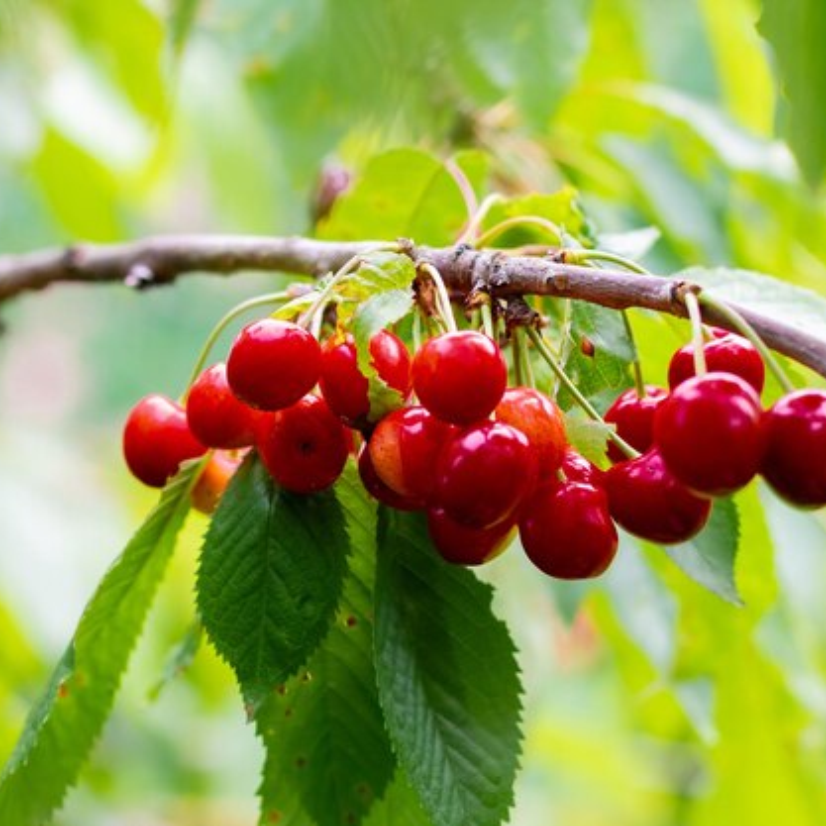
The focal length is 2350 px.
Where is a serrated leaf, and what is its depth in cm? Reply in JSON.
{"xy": [270, 577], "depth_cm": 45.3}
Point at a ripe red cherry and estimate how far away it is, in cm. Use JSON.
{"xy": [712, 432], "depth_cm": 39.0}
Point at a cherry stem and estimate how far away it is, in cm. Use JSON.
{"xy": [577, 393], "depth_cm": 44.2}
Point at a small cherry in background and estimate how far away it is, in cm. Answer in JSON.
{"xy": [157, 440], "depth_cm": 48.5}
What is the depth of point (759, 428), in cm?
39.2
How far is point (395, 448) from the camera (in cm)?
43.2
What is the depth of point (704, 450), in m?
0.390
